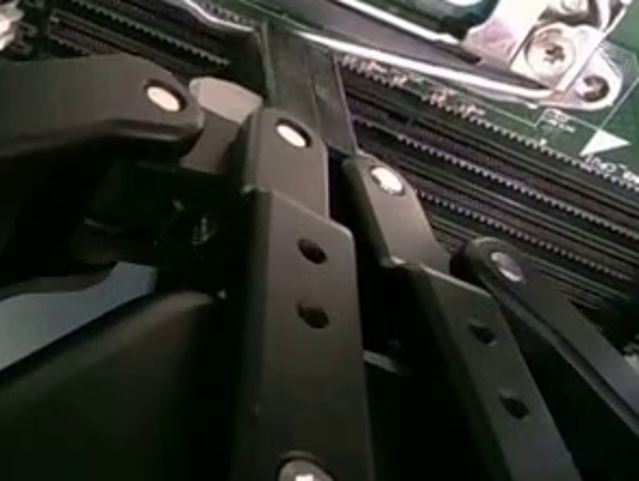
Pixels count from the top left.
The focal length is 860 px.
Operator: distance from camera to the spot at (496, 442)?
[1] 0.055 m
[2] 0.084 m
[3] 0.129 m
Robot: [2]
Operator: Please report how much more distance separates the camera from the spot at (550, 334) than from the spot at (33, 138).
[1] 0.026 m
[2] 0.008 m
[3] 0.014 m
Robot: [1]
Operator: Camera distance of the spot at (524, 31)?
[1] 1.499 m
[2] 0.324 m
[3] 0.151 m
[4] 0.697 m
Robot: [3]
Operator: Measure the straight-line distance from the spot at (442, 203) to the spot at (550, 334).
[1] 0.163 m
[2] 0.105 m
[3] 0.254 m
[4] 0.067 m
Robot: [4]
